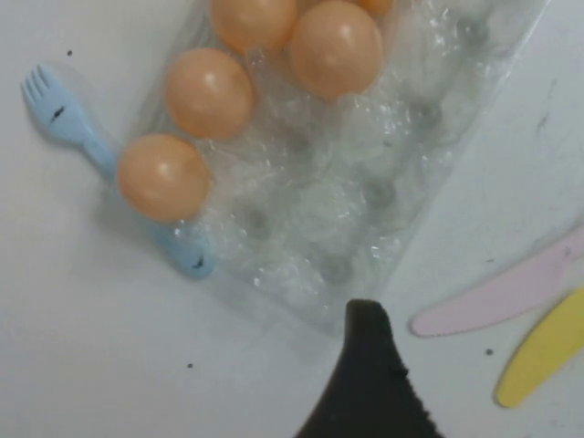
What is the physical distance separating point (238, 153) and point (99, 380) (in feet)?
0.54

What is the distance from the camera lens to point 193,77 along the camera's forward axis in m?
0.26

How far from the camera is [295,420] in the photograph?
31.4 centimetres

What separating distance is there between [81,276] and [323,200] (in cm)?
15.5

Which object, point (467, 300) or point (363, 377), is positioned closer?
point (363, 377)

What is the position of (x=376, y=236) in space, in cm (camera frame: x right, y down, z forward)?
(4.5, 0.7, 30.0)

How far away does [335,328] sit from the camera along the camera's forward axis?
308mm

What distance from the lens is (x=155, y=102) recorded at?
0.32m

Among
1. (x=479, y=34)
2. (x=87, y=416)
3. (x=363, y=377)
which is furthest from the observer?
(x=87, y=416)

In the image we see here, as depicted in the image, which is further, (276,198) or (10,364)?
(10,364)

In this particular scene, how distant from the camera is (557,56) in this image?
0.28 metres

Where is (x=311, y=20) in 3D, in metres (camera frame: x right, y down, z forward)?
(0.008, -0.094, 0.258)

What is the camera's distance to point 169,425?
1.085ft

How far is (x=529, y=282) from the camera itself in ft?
0.93

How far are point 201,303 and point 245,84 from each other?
0.430ft

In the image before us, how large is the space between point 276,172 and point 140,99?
0.09 m

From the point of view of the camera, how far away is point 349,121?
29.3 cm

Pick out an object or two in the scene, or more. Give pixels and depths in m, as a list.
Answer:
- blue fork (64, 113): 0.312 m
- box (365, 155): 0.296 m
